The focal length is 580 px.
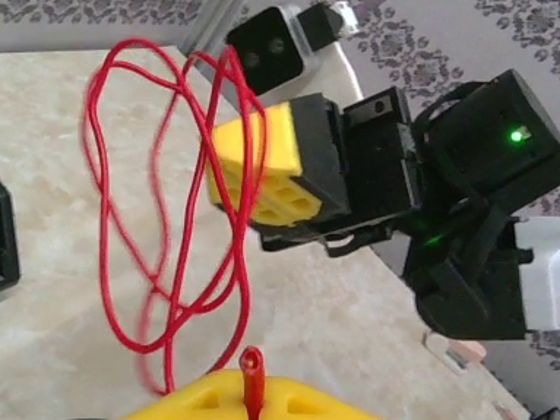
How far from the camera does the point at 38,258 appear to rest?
1.504 ft

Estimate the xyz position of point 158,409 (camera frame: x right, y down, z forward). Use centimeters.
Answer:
(-1.7, 2.8, 7.9)

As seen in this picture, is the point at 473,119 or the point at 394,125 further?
the point at 473,119

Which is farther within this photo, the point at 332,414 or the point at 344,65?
the point at 344,65

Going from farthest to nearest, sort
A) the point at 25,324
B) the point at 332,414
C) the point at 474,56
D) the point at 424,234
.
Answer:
1. the point at 474,56
2. the point at 25,324
3. the point at 424,234
4. the point at 332,414

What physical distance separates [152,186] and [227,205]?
36.5 centimetres

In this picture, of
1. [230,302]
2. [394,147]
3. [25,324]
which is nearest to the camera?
[394,147]

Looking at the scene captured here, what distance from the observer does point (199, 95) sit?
31.83 inches

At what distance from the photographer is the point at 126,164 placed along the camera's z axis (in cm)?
60.6

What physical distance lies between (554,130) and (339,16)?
0.448ft

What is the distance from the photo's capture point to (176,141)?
0.690 meters

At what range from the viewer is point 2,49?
614mm

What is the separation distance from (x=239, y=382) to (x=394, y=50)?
74.0 centimetres

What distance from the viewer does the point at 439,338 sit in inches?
27.40

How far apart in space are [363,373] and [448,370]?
5.99 inches

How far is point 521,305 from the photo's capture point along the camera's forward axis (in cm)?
35.2

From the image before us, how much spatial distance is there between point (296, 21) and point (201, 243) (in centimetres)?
32.5

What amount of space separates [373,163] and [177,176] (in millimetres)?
395

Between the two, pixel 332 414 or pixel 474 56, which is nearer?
pixel 332 414

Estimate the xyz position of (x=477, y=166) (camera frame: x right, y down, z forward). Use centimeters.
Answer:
(11.1, -2.5, 32.9)

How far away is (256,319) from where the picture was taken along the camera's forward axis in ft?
1.849

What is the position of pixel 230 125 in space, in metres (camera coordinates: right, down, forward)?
(-0.021, -0.036, 0.245)

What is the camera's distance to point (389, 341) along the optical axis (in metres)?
0.668
